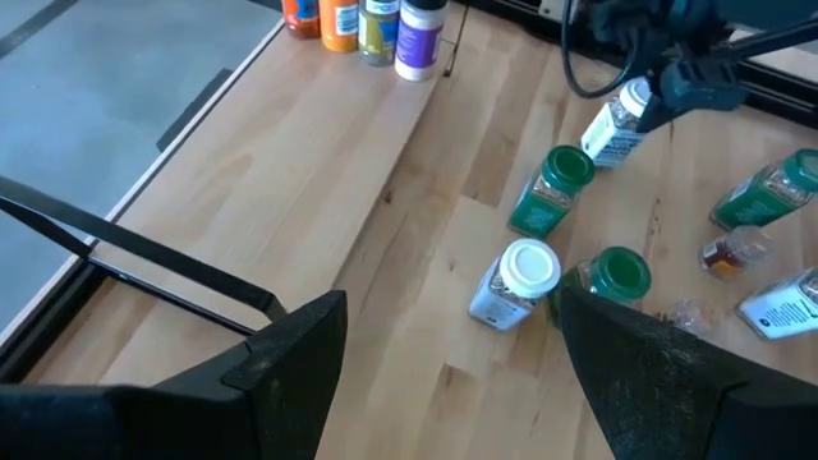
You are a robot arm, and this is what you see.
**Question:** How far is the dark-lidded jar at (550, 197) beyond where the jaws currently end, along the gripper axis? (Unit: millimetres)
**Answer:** About 272 millimetres.

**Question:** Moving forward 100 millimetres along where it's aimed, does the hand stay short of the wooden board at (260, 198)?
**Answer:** Yep.

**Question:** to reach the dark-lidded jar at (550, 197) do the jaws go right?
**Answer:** Yep.

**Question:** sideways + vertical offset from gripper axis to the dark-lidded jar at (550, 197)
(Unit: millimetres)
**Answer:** Right by 116 millimetres, down by 43 millimetres.

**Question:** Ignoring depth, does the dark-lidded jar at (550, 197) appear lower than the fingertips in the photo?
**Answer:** Nope.

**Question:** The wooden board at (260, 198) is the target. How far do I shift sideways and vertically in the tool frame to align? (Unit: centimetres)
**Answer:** Left by 15.2 centimetres, down by 4.5 centimetres.

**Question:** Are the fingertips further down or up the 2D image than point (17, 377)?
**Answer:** Up.

